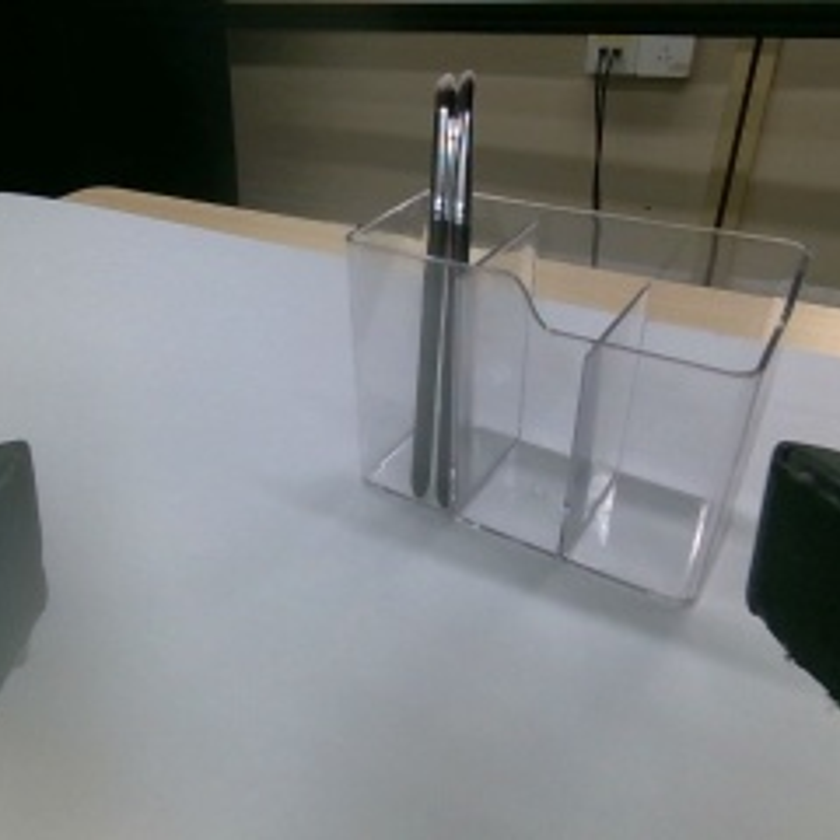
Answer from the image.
Q1. 30 cm wide hole, the organizer pass or not
A. No
B. Yes
A1. B.

